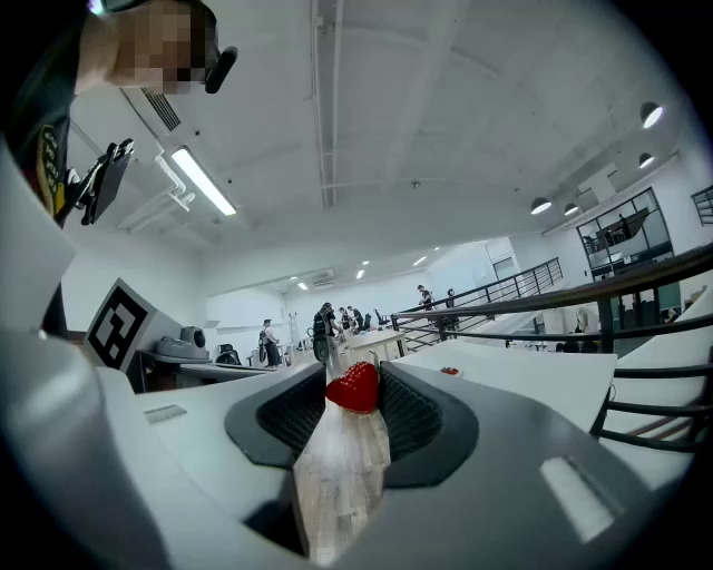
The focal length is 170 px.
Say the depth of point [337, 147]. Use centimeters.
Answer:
203 centimeters
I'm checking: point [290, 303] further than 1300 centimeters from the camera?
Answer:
no
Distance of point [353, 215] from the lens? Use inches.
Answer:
133 inches
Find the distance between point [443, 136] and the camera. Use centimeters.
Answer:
218 centimeters
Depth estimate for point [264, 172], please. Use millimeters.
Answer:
2121 millimeters
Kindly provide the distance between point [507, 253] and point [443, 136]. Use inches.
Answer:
201 inches
